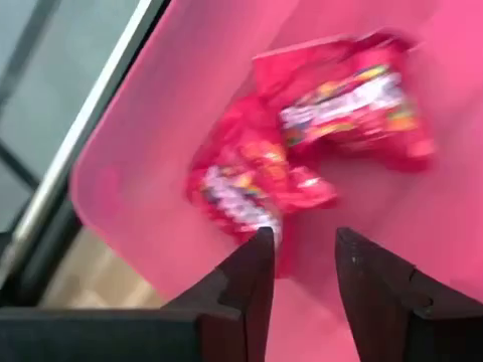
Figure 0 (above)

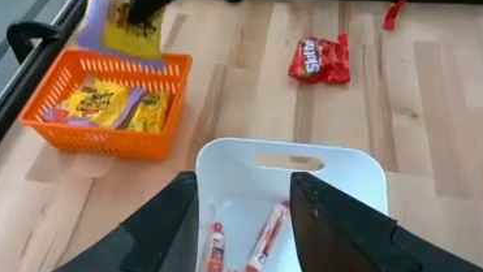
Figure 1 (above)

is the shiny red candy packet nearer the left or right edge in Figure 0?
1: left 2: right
2: right
